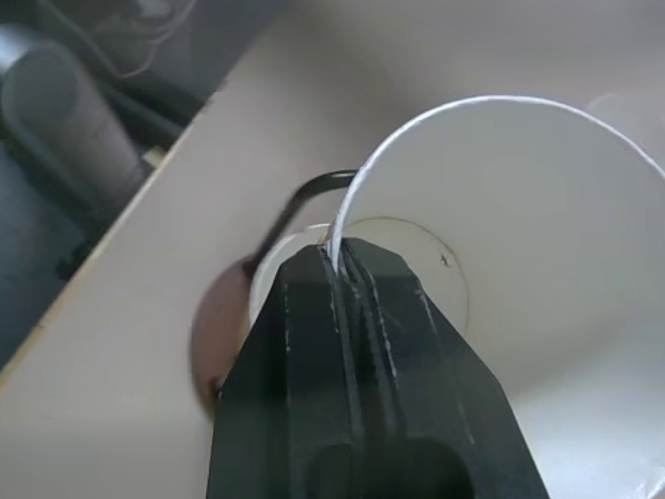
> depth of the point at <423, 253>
15.1 cm
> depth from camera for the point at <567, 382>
12.3 cm
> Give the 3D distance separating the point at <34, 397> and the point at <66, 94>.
24.9 cm
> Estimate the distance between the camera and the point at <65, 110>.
41.3 cm
